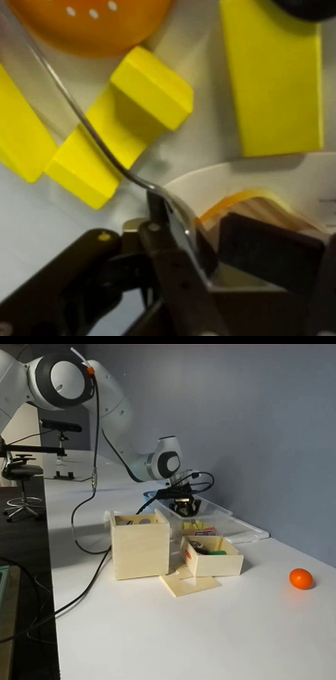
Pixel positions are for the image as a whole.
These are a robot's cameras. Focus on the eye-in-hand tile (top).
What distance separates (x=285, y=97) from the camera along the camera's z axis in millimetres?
130

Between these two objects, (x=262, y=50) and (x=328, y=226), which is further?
(x=328, y=226)

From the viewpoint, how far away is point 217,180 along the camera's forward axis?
0.168m

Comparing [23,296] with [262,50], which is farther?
[262,50]

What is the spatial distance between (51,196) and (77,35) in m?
0.100

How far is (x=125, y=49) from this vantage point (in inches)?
5.37

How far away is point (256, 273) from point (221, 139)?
0.066 meters

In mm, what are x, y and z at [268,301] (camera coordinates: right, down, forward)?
(26, 35, 94)

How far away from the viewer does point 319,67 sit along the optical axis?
123mm

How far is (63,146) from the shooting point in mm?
149

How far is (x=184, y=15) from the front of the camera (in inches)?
5.25

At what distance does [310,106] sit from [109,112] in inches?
3.07

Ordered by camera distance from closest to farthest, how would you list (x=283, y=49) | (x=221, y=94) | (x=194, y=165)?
1. (x=283, y=49)
2. (x=221, y=94)
3. (x=194, y=165)

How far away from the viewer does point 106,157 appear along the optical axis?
0.154 meters

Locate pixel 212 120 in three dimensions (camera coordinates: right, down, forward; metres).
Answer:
(0.019, -0.021, 0.155)

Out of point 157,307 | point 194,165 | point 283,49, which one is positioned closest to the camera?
point 157,307

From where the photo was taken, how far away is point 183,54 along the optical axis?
0.142 m

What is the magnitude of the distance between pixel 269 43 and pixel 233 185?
7.0 centimetres

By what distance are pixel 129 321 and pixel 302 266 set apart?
0.172 m

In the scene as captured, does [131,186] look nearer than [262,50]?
No

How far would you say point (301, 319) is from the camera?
0.079 meters

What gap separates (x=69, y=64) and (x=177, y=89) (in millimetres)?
52

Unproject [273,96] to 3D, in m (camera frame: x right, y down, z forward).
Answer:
(0.038, -0.026, 0.130)
